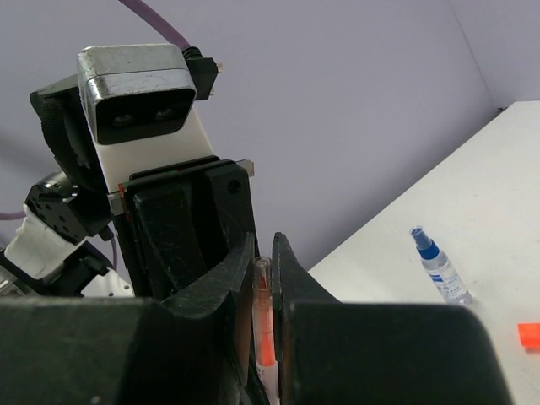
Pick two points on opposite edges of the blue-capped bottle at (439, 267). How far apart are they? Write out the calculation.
Actual size ≈ 3.0 cm
Edges: (429, 274), (449, 261)
Apparent size = sqrt((449 - 429)^2 + (274 - 261)^2) = 24 px
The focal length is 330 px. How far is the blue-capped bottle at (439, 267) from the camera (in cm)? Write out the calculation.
Distance = focal length * actual size / apparent size = 330 * 3.0 / 24 = 41.2 cm
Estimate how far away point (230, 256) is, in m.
0.113
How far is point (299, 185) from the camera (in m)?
0.720
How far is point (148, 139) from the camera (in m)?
0.160
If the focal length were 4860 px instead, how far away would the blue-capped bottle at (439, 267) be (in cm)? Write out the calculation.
Distance = focal length * actual size / apparent size = 4860 * 3.0 / 24 = 607.5 cm
